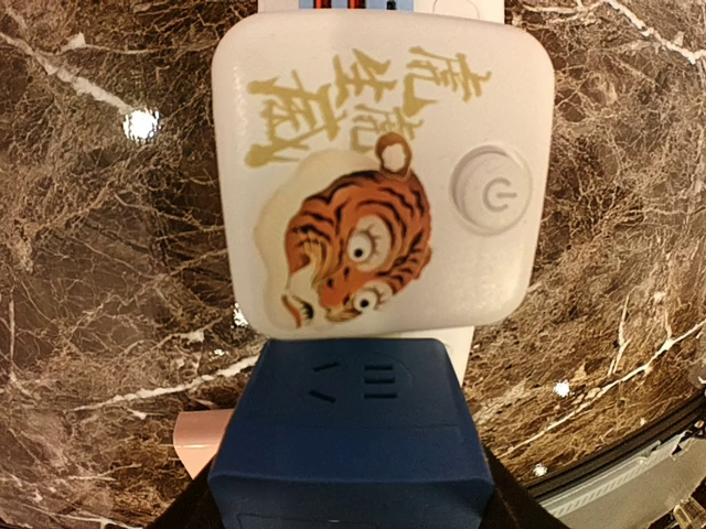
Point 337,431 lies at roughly 8 cm from the camera.
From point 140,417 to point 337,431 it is 16 cm.
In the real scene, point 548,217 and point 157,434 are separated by 24 cm, point to point.
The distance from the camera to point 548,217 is 16 cm.
